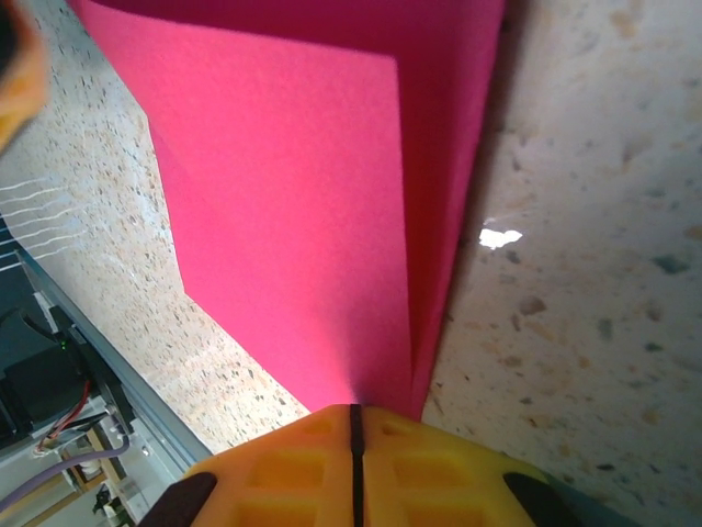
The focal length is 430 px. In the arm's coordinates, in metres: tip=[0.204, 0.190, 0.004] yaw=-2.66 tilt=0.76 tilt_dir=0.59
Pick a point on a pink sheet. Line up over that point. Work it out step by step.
Pink sheet: pixel (315, 123)
Spot straight below the gripper: (365, 421)
Gap right in the picture: about -0.009 m
Gap up in the picture: about 0.063 m
Picture right, in the arm's axes = (cos(yaw), sin(yaw)) = (cos(-2.66), sin(-2.66)) = (-0.886, -0.463)
Picture up, in the arm's axes = (-sin(yaw), cos(yaw)) = (0.463, -0.886)
Move = gap right * picture right + gap up * picture up = -0.009 * (-0.886, -0.463) + 0.063 * (0.463, -0.886) = (0.037, -0.052) m
Goal = tip + move = (0.204, 0.190) + (0.037, -0.052) = (0.241, 0.138) m
Length of the move = sqrt(0.037^2 + (-0.052)^2) = 0.064 m
Lined up to begin with (within 0.02 m)? 0.064 >= 0.02, so no
